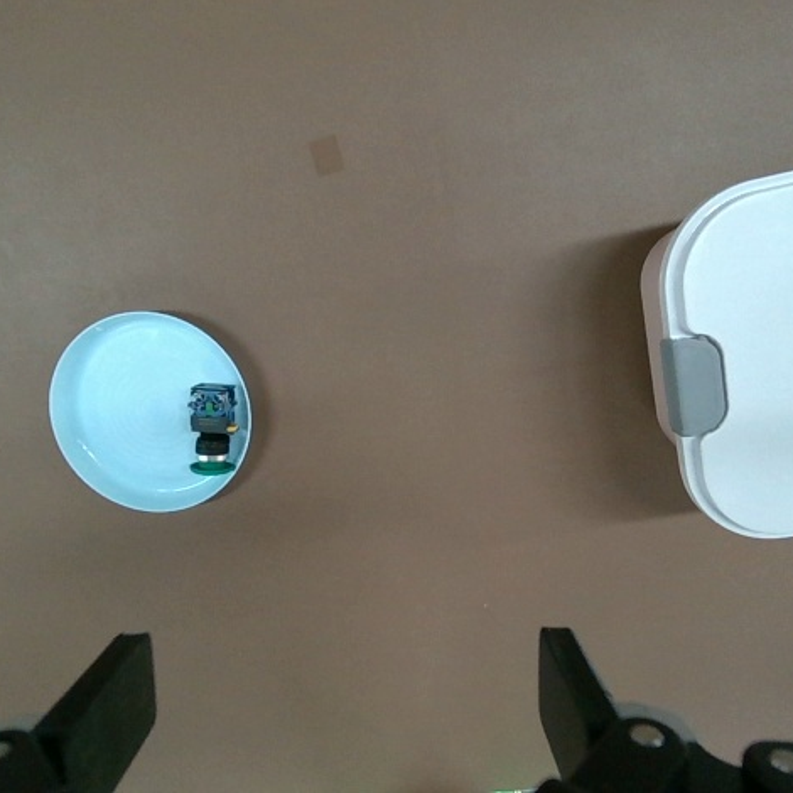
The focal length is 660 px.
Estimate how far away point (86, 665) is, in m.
0.665
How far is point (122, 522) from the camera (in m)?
0.629
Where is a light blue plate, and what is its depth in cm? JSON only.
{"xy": [125, 375], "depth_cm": 59.7}
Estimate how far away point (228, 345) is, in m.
0.587
